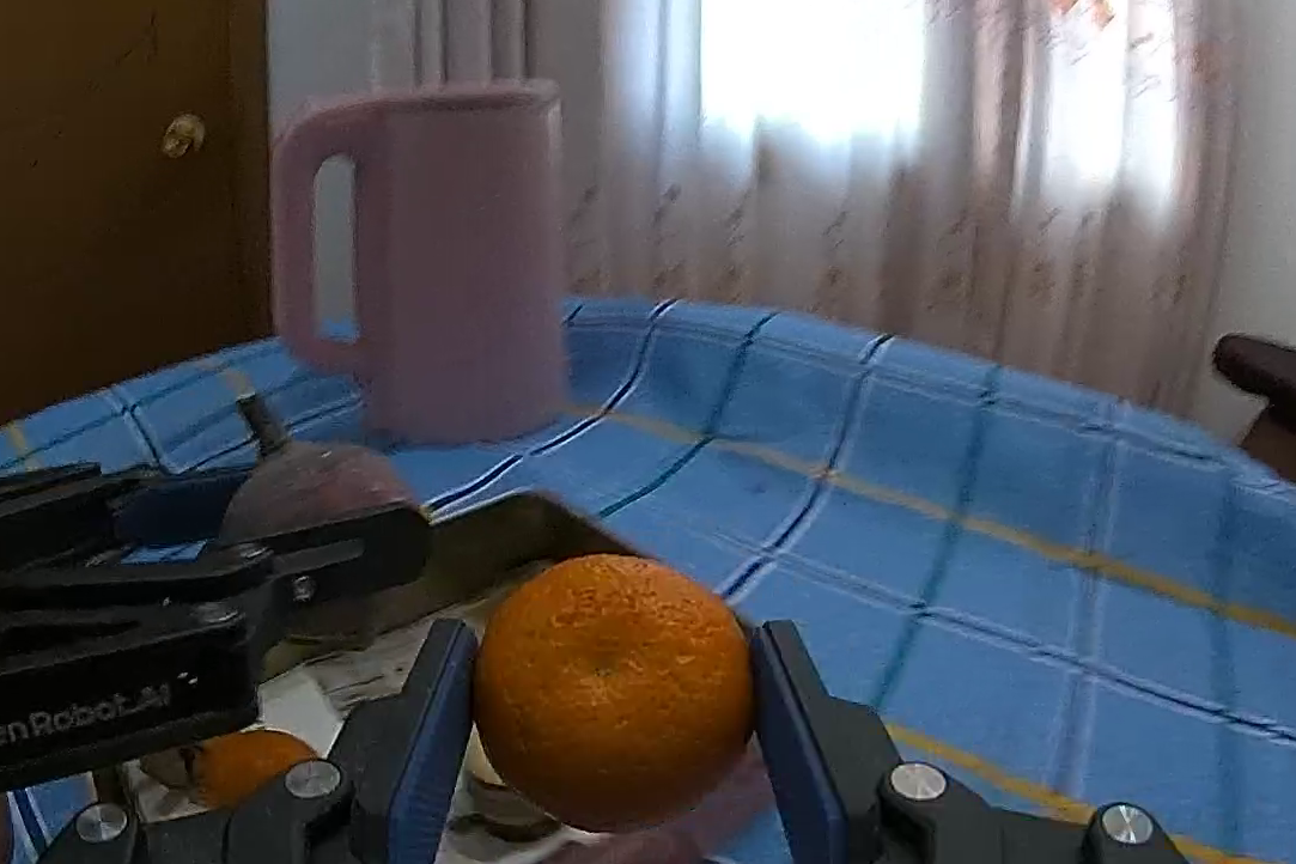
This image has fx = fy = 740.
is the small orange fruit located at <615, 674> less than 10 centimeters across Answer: Yep
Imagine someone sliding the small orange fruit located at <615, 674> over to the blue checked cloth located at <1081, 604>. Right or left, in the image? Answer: Right
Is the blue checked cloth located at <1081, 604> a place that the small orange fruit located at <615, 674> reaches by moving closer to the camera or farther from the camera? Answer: Farther
